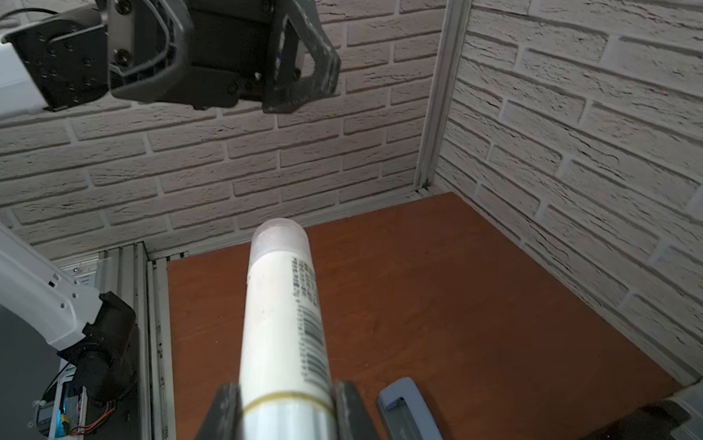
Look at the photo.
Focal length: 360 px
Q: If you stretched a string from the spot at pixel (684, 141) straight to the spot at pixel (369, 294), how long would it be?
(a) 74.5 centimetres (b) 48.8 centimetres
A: (b) 48.8 centimetres
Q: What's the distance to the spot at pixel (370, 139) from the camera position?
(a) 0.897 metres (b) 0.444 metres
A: (a) 0.897 metres
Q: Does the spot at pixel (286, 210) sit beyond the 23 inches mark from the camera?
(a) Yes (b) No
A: (a) Yes
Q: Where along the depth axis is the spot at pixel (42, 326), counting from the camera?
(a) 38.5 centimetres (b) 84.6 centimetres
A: (a) 38.5 centimetres
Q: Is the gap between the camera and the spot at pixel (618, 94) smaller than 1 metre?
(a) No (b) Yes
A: (b) Yes
